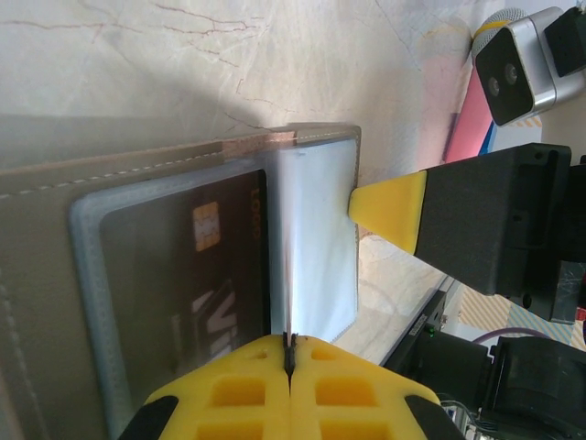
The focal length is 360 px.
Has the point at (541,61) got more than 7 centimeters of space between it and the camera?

yes

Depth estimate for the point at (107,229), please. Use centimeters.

About 7.9 centimeters.

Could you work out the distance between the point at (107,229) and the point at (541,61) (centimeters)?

roughly 18.2 centimeters

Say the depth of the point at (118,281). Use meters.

Somewhere near 0.083 meters.

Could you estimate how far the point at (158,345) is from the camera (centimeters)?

Approximately 9.6 centimeters.

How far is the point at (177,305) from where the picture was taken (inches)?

I'd estimate 3.9 inches.

